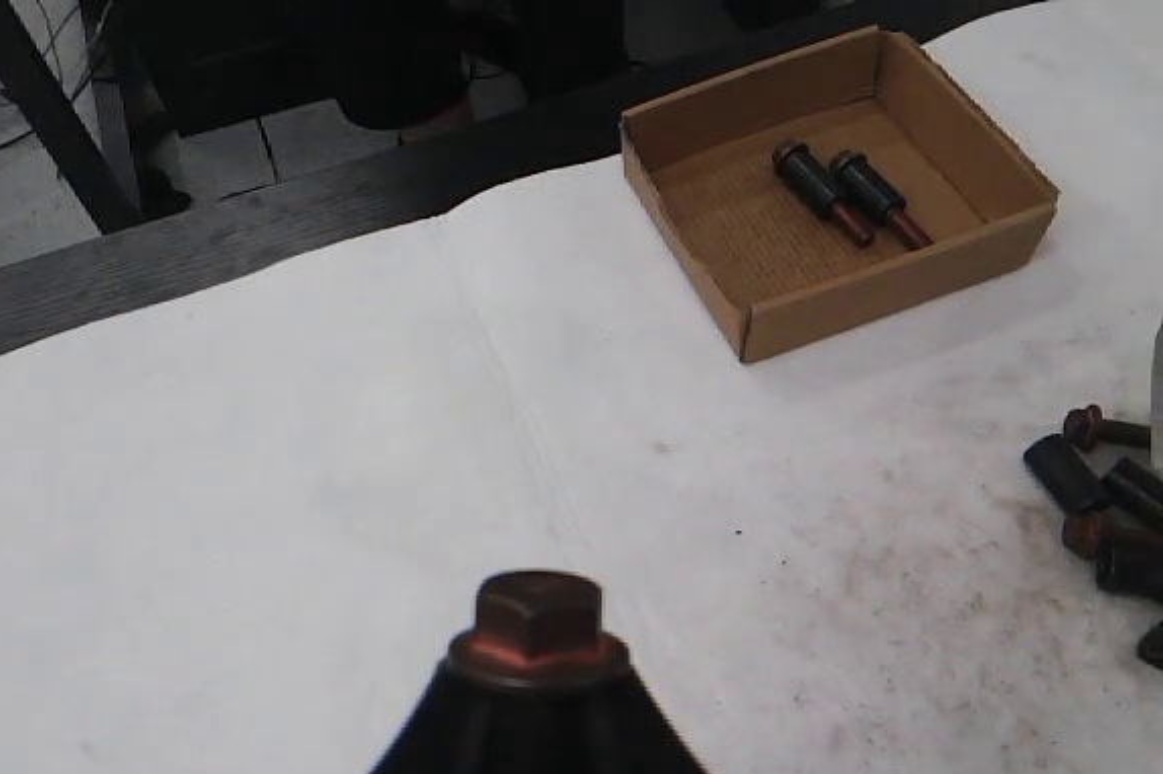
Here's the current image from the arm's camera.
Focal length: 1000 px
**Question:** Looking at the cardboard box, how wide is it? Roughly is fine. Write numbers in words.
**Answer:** Seven inches

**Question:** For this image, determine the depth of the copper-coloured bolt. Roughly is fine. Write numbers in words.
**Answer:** Four inches

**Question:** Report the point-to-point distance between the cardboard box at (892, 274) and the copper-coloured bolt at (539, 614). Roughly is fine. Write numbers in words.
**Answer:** Sixteen inches

